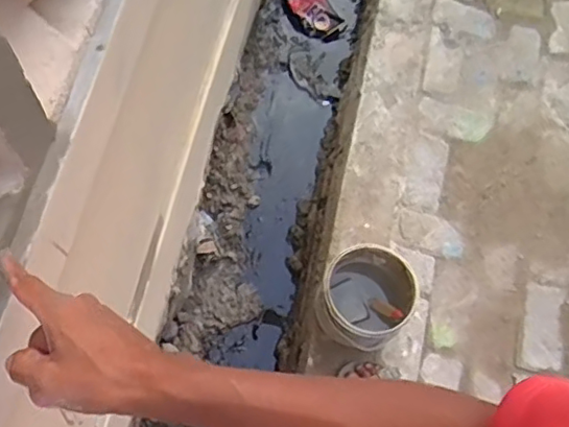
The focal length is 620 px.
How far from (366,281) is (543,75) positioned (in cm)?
70.9

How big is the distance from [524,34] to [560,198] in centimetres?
43.9

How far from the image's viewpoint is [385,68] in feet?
5.095

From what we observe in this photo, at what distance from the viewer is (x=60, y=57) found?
0.505m

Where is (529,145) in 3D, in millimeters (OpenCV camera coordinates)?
(576, -160, 1510)

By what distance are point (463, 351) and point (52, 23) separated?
3.644 feet

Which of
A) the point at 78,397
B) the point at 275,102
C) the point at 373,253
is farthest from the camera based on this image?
the point at 275,102

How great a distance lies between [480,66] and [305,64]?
52.3 centimetres

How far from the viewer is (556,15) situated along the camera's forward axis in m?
1.639

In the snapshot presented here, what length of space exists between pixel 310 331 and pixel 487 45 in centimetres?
84.4

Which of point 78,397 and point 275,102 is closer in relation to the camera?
point 78,397

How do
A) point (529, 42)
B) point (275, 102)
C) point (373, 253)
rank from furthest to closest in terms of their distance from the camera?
point (275, 102)
point (529, 42)
point (373, 253)

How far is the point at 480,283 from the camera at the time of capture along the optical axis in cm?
139.4

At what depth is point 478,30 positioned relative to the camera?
1.601 metres

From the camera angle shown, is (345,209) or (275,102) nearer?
(345,209)

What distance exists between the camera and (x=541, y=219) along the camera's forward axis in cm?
145.9

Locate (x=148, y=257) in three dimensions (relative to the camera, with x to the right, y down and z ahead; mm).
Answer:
(-228, 74, 1025)

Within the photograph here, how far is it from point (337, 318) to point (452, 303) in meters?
0.341

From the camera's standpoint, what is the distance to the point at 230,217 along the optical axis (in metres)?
1.690

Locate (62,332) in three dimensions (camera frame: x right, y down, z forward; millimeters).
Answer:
(-145, 77, 393)

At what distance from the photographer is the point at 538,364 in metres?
1.333

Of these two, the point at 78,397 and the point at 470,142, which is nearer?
the point at 78,397

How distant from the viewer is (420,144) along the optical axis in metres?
1.495
